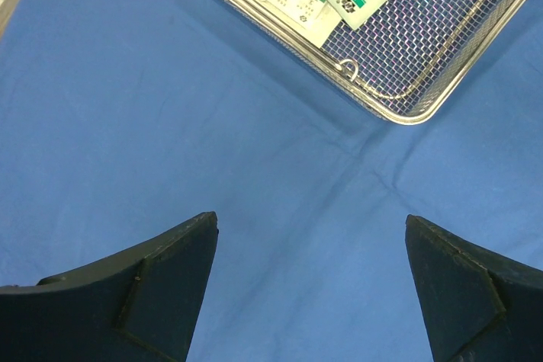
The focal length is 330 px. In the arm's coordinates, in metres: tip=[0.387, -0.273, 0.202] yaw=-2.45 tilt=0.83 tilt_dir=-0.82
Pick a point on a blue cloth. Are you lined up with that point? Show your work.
Blue cloth: at (166, 121)
Spot straight below the gripper: (324, 192)
Error right in the picture ≈ -0.157 m
Error up in the picture ≈ 0.071 m
Picture right, in the arm's axes = (cos(yaw), sin(yaw)) = (cos(-2.45), sin(-2.45)) = (-0.770, -0.638)
Picture up, in the arm's axes = (-sin(yaw), cos(yaw)) = (0.638, -0.770)
Move = error right × picture right + error up × picture up = -0.157 × (-0.770, -0.638) + 0.071 × (0.638, -0.770) = (0.166, 0.045) m
New position = tip + move = (0.387, -0.273) + (0.166, 0.045) = (0.553, -0.228) m
Distance to move = √(0.166² + 0.045²) = 0.172 m
Lined up (within 0.02 m)? 0.172 ≥ 0.02, so no
